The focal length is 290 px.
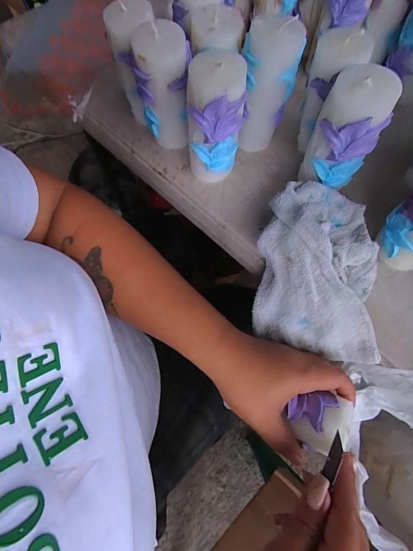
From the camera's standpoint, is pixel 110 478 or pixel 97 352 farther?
pixel 97 352

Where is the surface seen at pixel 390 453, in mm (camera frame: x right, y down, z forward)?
(287, 277, 453)

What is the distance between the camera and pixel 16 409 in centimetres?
14.5

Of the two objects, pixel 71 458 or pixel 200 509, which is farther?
pixel 200 509

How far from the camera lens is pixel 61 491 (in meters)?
0.14

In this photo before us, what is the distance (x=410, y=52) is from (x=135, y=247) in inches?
14.19

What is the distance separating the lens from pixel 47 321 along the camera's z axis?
0.533 ft

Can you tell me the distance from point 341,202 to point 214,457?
844mm

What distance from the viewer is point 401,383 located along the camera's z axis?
24.8cm

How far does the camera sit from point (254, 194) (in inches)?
12.31

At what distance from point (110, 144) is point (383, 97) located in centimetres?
31.2

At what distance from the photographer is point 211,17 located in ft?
0.82

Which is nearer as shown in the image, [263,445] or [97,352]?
[97,352]

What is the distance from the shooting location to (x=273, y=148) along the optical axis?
33.9 cm

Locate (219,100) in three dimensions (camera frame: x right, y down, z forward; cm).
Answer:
(1.0, -13.9, 23.0)

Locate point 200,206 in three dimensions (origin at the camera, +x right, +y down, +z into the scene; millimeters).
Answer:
(-6, -75, 318)

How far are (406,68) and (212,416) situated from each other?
0.46 meters

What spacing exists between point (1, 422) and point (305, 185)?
0.27 meters

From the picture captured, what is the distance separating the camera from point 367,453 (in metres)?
0.46

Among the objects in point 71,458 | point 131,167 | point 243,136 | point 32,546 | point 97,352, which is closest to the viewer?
point 32,546

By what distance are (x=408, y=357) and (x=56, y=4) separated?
0.69m

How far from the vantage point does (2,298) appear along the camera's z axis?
14.5cm

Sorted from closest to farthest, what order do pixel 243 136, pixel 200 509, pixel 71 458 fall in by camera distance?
pixel 71 458 < pixel 243 136 < pixel 200 509
